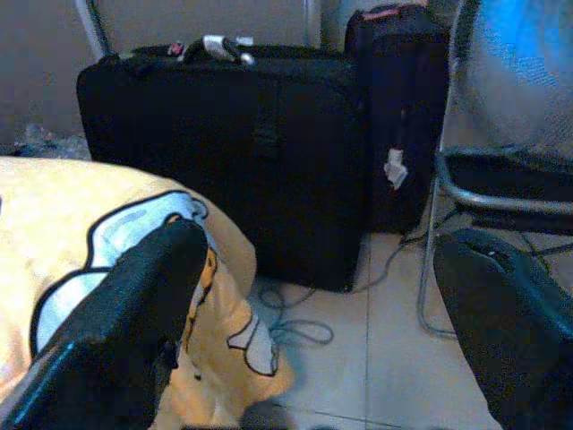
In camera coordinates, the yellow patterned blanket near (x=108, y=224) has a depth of 0.36 m.
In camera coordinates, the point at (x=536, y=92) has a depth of 0.59 m.
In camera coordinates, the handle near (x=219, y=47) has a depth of 0.78 m.
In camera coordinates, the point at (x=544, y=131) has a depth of 0.62 m.
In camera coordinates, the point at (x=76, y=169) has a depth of 0.42 m.
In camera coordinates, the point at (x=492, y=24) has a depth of 0.57 m.
